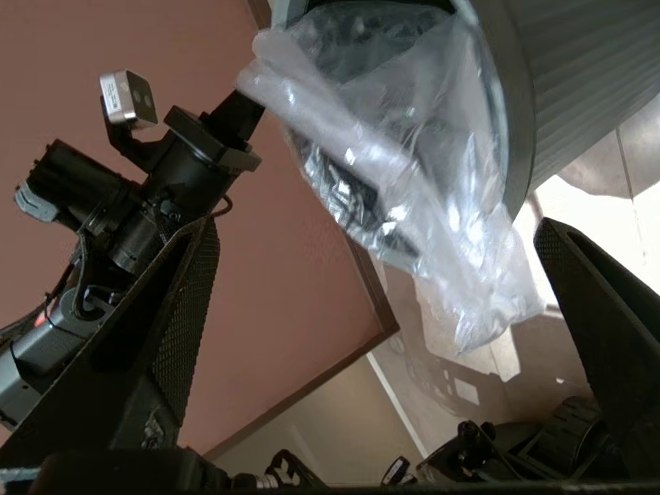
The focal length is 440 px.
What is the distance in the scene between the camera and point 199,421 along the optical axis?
90.2 cm

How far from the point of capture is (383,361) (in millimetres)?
1274

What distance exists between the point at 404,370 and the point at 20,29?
107.8 cm

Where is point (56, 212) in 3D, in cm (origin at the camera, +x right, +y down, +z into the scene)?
(-21.7, -2.8, 35.7)

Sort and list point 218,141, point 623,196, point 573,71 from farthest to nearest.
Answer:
point 623,196
point 218,141
point 573,71

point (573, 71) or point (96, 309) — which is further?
point (96, 309)

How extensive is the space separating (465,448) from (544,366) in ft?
0.713

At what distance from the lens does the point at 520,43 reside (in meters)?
0.214

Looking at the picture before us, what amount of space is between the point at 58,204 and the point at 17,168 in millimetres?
511

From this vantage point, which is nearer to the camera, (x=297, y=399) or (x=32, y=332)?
(x=32, y=332)

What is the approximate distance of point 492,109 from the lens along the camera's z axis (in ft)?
0.718

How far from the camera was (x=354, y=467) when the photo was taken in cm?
129.2

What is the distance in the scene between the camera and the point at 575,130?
293mm

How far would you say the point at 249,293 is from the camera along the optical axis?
37.06 inches

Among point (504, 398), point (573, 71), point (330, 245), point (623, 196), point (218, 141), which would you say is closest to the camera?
point (573, 71)

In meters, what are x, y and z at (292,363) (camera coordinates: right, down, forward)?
(-0.084, 0.258, 0.993)

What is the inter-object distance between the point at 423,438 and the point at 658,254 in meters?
0.994

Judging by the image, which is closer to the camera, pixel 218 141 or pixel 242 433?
pixel 218 141

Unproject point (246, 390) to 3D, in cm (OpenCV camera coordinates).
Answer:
(-17.8, 30.5, 94.8)

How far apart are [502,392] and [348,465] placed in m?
0.626

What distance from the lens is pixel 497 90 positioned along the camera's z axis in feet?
0.695

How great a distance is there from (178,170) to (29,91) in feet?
1.889

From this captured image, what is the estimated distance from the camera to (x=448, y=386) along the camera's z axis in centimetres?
102.0
